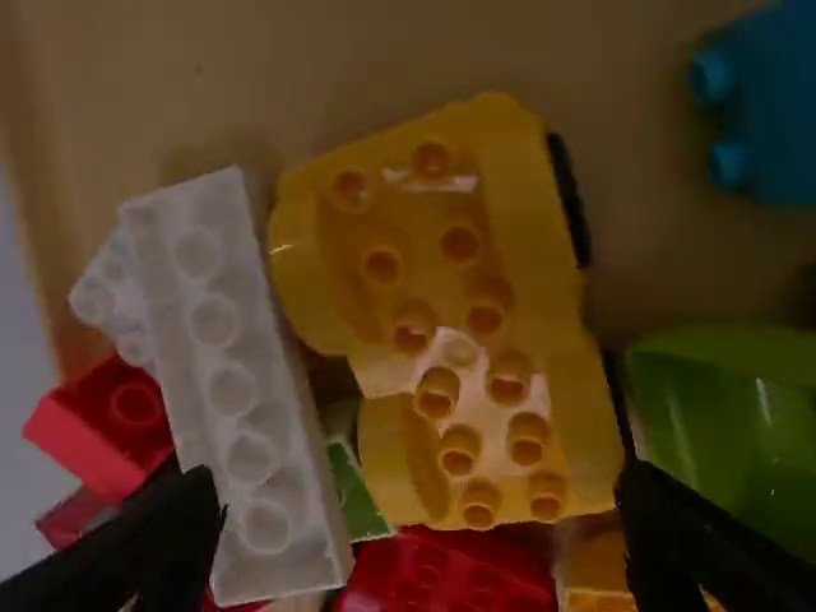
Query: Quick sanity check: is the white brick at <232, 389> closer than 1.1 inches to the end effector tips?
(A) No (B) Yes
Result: A
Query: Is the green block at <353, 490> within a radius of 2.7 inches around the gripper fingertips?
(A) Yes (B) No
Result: A
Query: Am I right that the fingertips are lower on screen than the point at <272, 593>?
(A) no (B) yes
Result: A
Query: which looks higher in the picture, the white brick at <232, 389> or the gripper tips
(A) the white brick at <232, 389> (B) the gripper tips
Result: A
